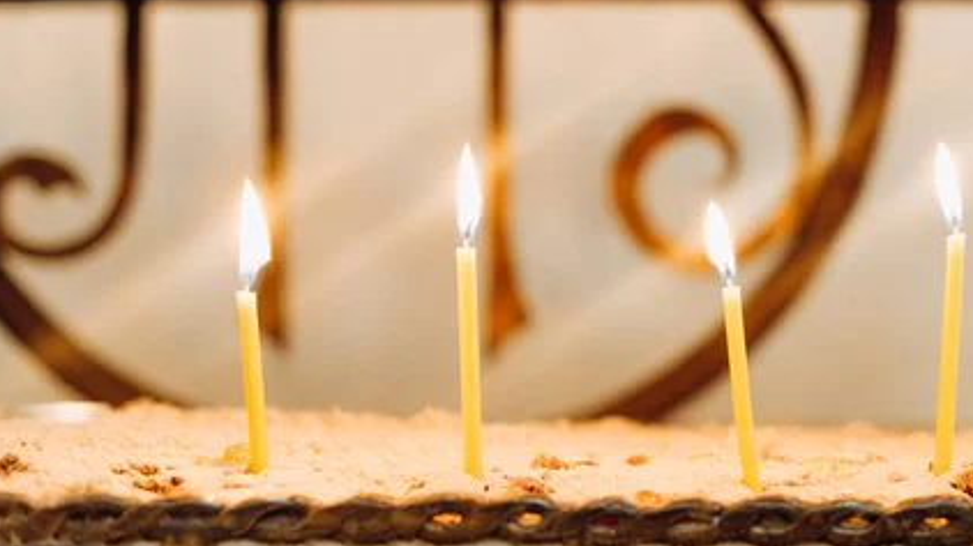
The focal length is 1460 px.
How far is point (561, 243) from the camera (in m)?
0.671
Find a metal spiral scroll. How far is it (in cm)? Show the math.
Location: (792, 220)
Edges: (635, 418), (898, 3)
Span in the image = √((898 − 635)² + (418 − 3)²) = 491 px
Actual span ≈ 22.0 cm
Distance from the camera = focal length × actual span ÷ span in the image = 1460 × 22.0 ÷ 491 = 65.4 cm
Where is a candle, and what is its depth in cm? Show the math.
Location: (948, 312)
Edges: (944, 473), (946, 146)
Span in the image = √((946 − 944)² + (473 − 146)²) = 327 px
Actual span ≈ 10.4 cm
Distance from the camera = focal length × actual span ÷ span in the image = 1460 × 10.4 ÷ 327 = 46.4 cm
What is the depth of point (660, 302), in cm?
67.4
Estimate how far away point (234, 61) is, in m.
0.667
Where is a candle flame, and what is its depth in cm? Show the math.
Location: (252, 236)
Edges: (252, 183), (252, 291)
Span in the image = 291 − 183 = 108 px
Actual span ≈ 3.4 cm
Distance from the camera = focal length × actual span ÷ span in the image = 1460 × 3.4 ÷ 108 = 46.0 cm
